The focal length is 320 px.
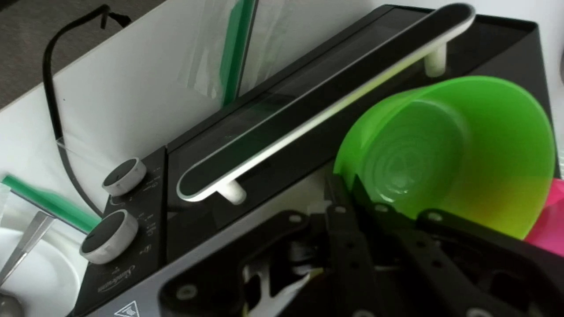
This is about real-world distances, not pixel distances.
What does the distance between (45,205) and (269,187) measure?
1.042 feet

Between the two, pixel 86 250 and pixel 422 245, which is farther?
pixel 86 250

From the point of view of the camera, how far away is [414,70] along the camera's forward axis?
0.723 feet

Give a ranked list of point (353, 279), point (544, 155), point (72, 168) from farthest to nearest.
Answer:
point (72, 168) → point (544, 155) → point (353, 279)

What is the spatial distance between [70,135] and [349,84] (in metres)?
0.32

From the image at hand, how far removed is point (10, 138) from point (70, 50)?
0.83 metres

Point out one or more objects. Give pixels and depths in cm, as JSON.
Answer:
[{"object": "green bowl", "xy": [418, 145], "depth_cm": 20.9}]

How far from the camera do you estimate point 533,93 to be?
22.2 cm

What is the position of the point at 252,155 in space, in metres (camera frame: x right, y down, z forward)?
(-0.019, -0.003, 0.188)

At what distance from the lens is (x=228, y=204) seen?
0.727 ft

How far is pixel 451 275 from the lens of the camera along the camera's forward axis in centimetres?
8.3

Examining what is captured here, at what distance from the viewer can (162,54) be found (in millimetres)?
350

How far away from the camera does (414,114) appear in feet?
0.65

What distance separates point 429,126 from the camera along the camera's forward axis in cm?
20.4

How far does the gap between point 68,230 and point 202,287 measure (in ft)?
1.30

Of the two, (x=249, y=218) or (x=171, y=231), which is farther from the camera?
(x=171, y=231)

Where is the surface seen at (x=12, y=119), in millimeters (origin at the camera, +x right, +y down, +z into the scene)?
(-286, -44, 341)

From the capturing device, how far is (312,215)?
5.24 inches
